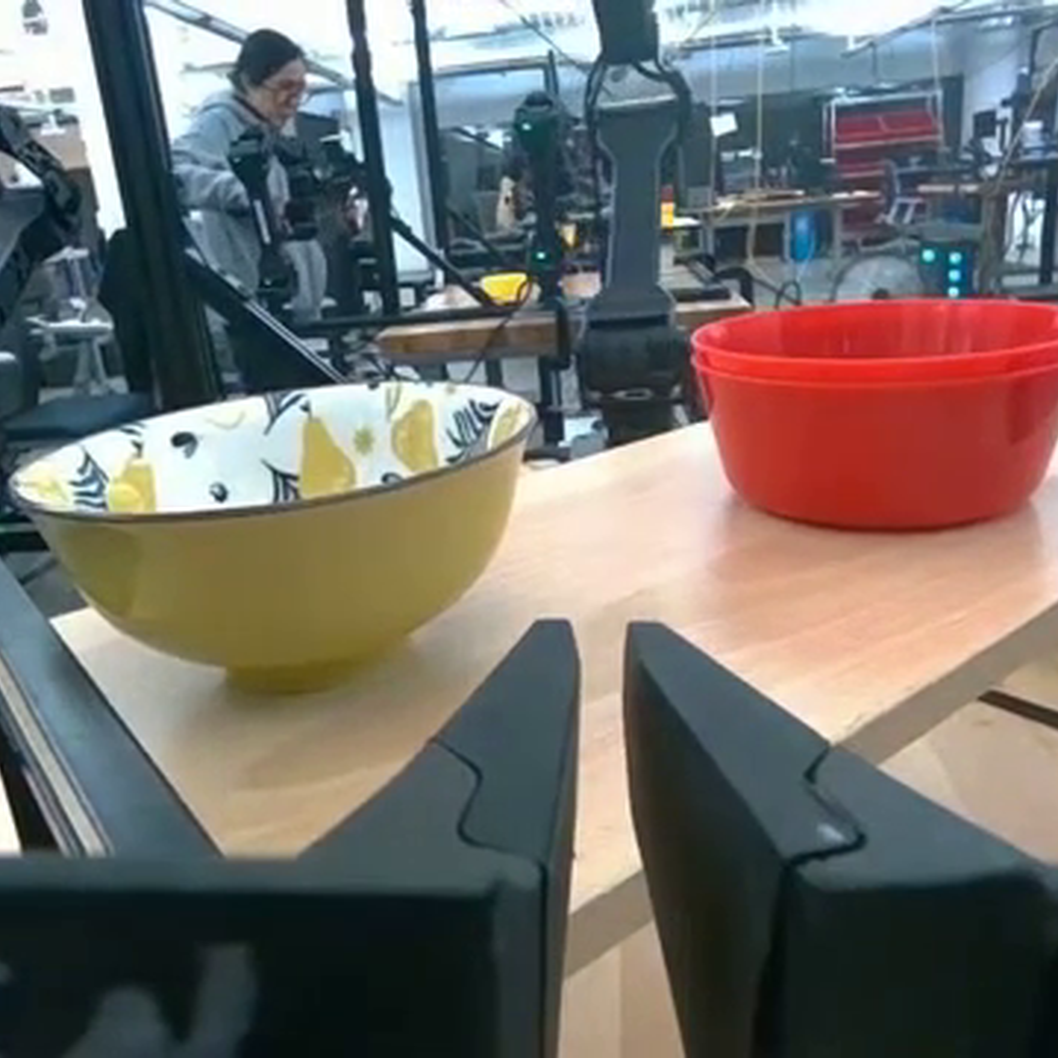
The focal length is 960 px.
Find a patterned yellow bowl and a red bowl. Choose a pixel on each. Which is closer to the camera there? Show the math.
Patterned yellow bowl: pixel (268, 527), depth ~ 17.1 cm
Red bowl: pixel (850, 456), depth ~ 27.1 cm
Comparison: 17.1 < 27.1
Answer: patterned yellow bowl
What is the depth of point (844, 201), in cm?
381.6
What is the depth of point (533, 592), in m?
0.265
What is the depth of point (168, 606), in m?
0.186
